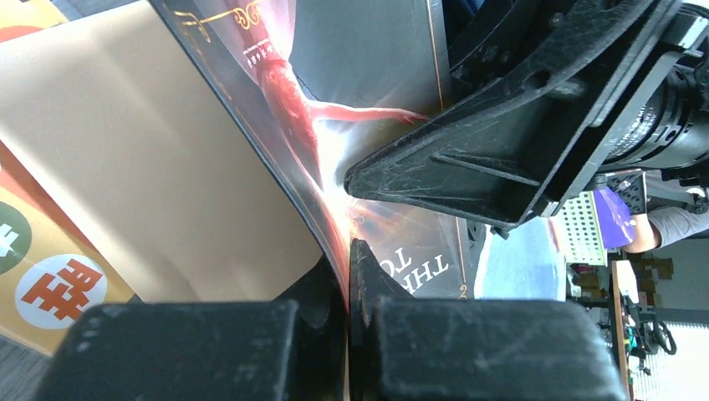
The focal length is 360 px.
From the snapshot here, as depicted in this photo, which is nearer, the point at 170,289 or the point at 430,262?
the point at 170,289

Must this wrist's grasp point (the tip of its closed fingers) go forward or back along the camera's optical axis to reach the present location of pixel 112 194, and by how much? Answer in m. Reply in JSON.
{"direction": "back", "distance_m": 0.020}

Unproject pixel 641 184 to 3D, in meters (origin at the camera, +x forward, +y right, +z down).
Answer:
(0.823, 0.662, -0.040)

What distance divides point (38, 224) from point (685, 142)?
0.278m

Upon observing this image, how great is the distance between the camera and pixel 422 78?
0.500ft

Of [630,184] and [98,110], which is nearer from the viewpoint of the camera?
[98,110]

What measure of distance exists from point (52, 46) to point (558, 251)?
0.913 meters

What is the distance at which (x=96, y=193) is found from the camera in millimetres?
125

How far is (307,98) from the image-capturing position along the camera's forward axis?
0.136 meters

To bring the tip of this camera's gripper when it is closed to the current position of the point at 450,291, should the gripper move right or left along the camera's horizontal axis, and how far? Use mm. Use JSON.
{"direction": "right", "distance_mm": 55}

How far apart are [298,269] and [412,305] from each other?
168 millimetres

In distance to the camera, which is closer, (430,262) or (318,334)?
(318,334)

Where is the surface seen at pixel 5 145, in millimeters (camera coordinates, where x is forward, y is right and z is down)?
(108, -105, -17)

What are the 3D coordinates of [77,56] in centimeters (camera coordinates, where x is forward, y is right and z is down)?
(12.6, -9.8, -5.1)

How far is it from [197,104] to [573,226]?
853mm

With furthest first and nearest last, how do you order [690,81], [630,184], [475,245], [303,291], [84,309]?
[630,184]
[475,245]
[690,81]
[84,309]
[303,291]

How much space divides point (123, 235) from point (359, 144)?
0.096m

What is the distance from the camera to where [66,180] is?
0.389ft

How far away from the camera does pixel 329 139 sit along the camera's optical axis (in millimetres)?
146

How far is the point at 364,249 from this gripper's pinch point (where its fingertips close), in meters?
0.024

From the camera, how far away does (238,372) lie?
30 millimetres

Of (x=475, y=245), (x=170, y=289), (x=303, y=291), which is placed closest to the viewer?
(x=303, y=291)

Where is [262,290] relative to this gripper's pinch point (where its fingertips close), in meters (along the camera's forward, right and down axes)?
(0.027, -0.042, 0.025)

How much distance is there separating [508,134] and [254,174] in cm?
11.9

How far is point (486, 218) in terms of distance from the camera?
163 millimetres

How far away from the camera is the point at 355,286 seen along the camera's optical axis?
9.2 centimetres

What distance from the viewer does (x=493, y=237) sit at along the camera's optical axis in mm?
463
